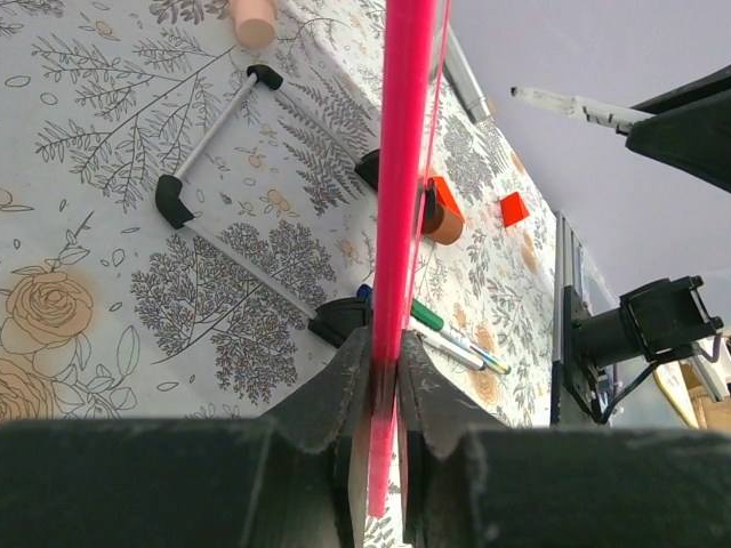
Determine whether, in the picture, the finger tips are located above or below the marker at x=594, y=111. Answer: In the picture, the finger tips are below the marker at x=594, y=111.
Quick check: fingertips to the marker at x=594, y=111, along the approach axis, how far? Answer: The marker at x=594, y=111: 124 millimeters.
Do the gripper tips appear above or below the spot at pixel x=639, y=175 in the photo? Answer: The gripper tips appear below the spot at pixel x=639, y=175 in the photo.
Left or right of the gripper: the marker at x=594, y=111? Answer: Should be right.
